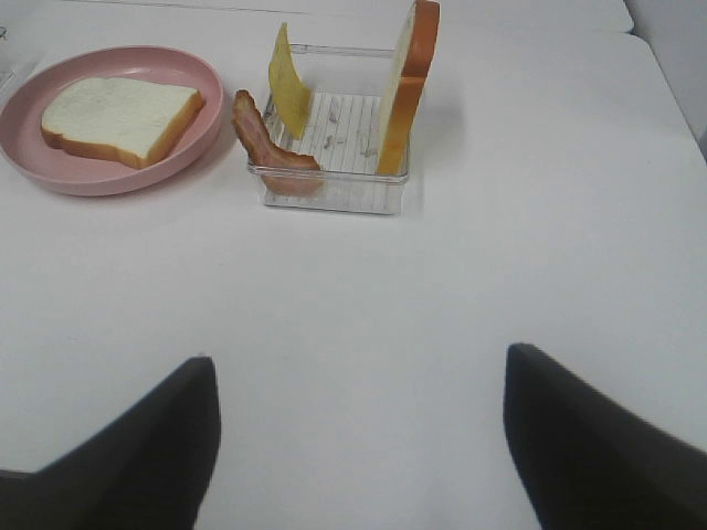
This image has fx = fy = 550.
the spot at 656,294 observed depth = 42.0 cm
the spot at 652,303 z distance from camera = 41.5 cm
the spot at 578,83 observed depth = 59.2 cm
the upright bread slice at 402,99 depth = 43.0 cm
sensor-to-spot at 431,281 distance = 42.7 cm
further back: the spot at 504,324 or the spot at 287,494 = the spot at 504,324
